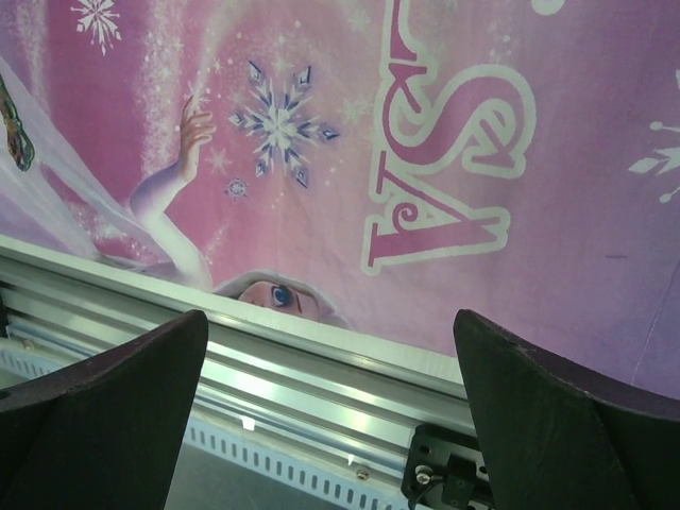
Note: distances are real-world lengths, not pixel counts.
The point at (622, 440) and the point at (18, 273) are 47 centimeters apart.
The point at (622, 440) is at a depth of 6 centimeters.
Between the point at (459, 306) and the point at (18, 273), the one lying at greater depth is the point at (18, 273).
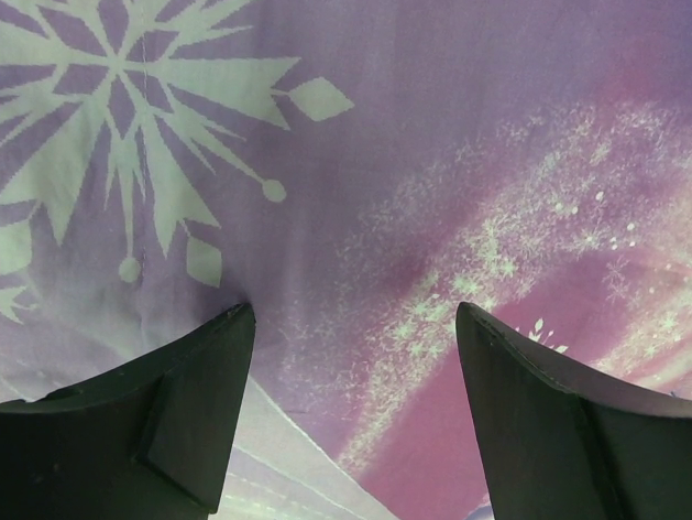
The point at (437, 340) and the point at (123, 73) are 14 centimeters apart.
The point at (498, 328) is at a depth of 12 centimeters.
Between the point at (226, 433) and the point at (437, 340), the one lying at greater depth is the point at (437, 340).
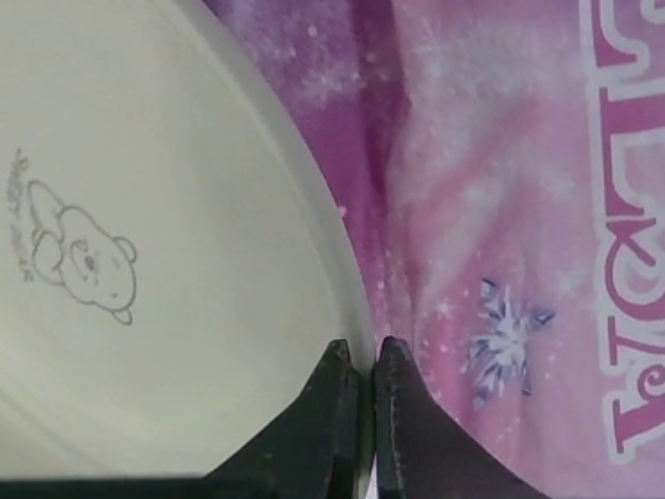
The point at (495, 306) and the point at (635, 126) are 9 centimeters apart.
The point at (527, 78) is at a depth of 27 centimeters.
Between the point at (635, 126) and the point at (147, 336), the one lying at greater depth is the point at (635, 126).
